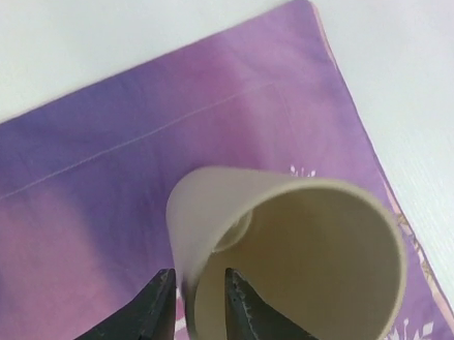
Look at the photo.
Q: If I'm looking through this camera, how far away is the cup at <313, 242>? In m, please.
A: 0.184 m.
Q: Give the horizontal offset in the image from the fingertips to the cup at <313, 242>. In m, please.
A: 0.052 m to the right.
